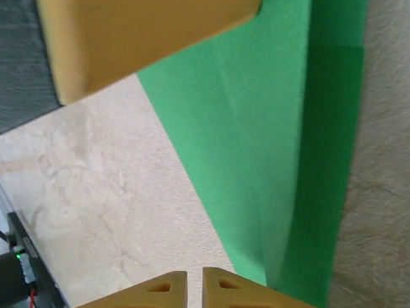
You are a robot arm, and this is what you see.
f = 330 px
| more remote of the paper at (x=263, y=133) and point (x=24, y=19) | The paper at (x=263, y=133) |
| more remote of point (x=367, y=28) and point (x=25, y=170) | Point (x=25, y=170) |
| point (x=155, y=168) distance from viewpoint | 14.4 cm |
